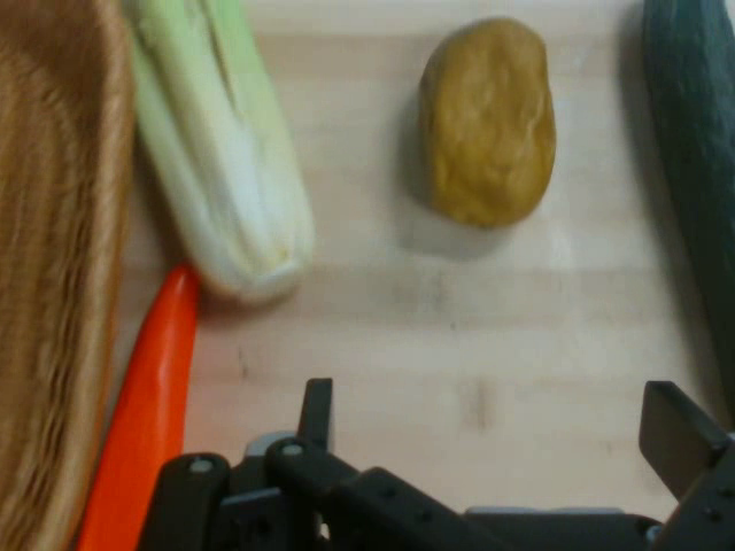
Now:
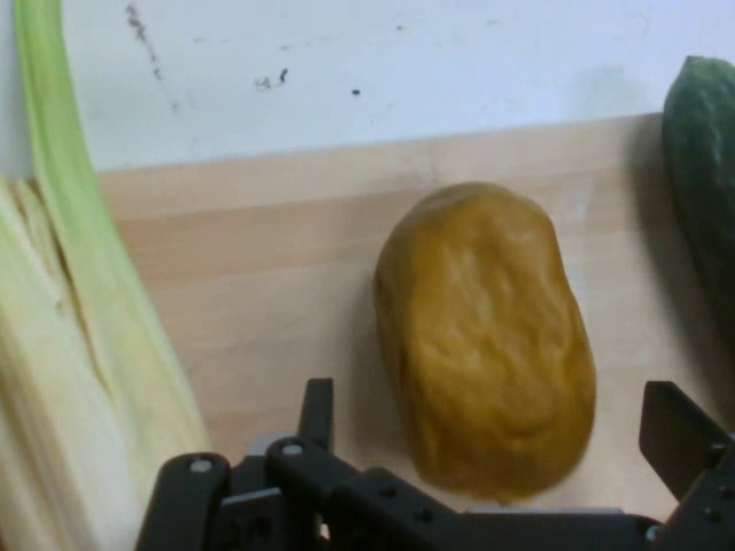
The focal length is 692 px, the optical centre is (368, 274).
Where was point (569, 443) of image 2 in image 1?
[530, 181]
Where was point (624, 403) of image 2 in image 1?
[582, 190]
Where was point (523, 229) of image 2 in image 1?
[524, 46]
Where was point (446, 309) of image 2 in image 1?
[463, 89]
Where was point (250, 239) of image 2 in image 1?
[338, 56]
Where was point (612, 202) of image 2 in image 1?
[602, 58]
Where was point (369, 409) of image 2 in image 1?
[405, 174]
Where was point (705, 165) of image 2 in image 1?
[664, 26]
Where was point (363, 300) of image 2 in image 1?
[411, 105]
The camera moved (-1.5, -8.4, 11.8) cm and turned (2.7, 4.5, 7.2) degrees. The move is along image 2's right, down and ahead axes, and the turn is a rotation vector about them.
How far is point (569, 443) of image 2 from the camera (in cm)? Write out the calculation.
In image 1: (530, 181)
Lens distortion: small
With the camera's turn undone = (530, 181) rotated by (-2.7, -4.5, -7.2) degrees = (462, 199)
Parallax in y = 199 − 443 = -244 px
Pixels from centre = 199 − 274 = -75 px
Depth = (focal length × move down − pixels from centre × move ahead) / parallax = (692 × (-8.4) − (-75) × 11.8) / (-244) = (-5812.8 − (-885)) / (-244) = -4927.8 / (-244) = 20.2 cm
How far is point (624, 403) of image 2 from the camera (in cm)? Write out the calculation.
In image 1: (582, 190)
Lens distortion: small
With the camera's turn undone = (582, 190) rotated by (-2.7, -4.5, -7.2) degrees = (513, 202)
Parallax in y = 202 − 403 = -201 px
Pixels from centre = 202 − 274 = -72 px
Depth = (focal length × move down − pixels from centre × move ahead) / parallax = (692 × (-8.4) − (-72) × 11.8) / (-201) = (-5812.8 − (-849.6)) / (-201) = -4963.2 / (-201) = 24.7 cm
